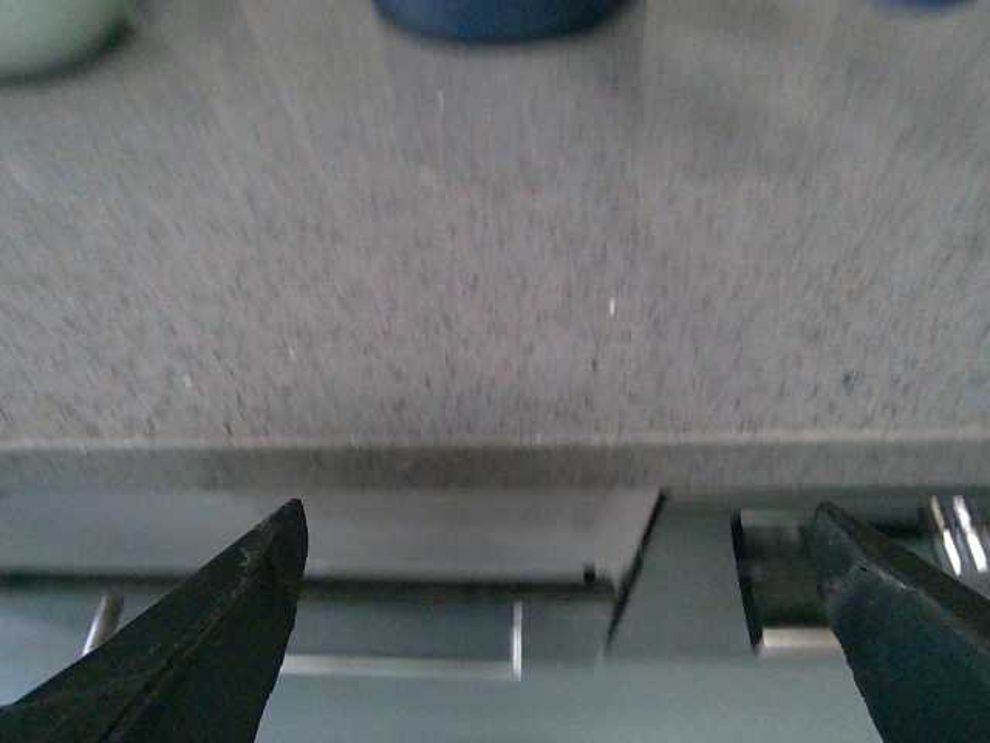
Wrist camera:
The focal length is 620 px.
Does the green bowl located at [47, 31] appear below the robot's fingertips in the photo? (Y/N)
N.
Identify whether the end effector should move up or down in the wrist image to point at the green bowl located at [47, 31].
Up in the wrist-cam view.
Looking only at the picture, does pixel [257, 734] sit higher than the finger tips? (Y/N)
N.
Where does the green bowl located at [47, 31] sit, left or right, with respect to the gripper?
It's left for the green bowl located at [47, 31].
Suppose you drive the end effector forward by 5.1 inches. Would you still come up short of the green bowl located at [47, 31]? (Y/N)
Y
